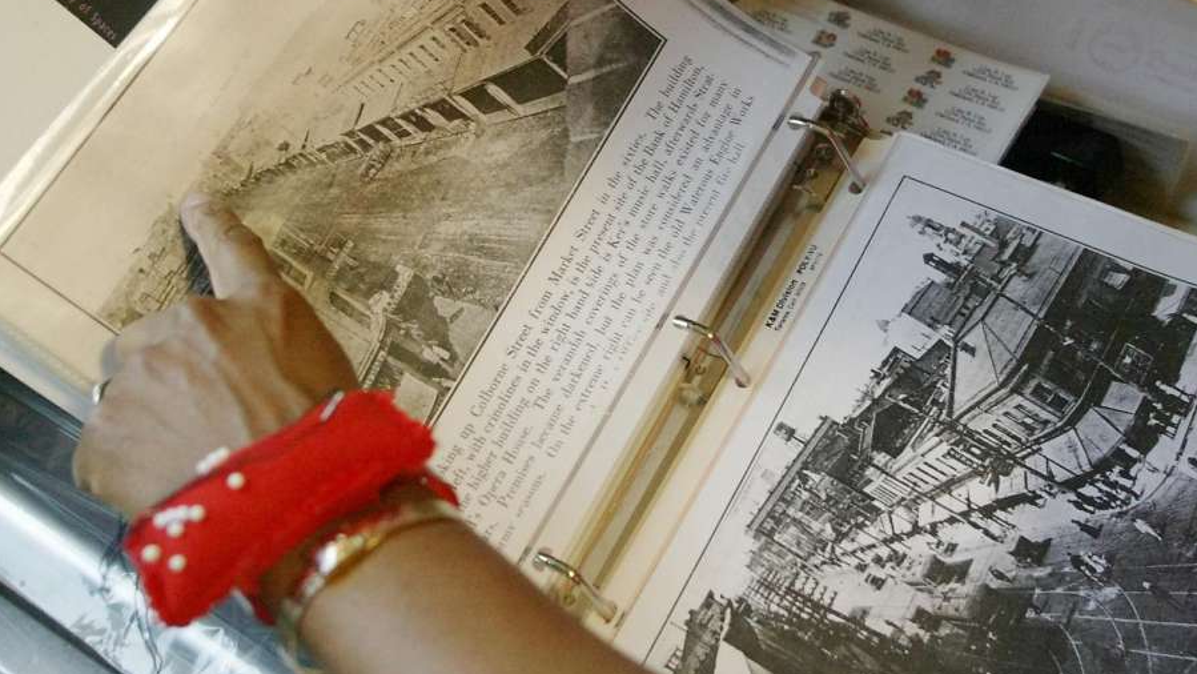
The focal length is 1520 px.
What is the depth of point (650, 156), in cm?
64.3
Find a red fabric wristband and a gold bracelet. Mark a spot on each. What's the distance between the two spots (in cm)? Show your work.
Red fabric wristband: pixel (272, 504), depth: about 47.7 cm
Gold bracelet: pixel (345, 562), depth: about 48.6 cm
Difference across the image: about 3.0 cm
Depth difference = 48.6 - 47.7 = 0.9 cm
Distance = sqrt(difference across the image^2 + depth difference^2) = sqrt(3.0^2 + 0.9^2) = 3.1 cm
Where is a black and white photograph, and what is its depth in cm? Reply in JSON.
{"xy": [378, 121], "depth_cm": 58.4}
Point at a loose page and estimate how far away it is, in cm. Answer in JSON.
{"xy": [414, 133], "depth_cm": 59.3}
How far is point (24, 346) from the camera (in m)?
0.52
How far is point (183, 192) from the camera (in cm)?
54.4
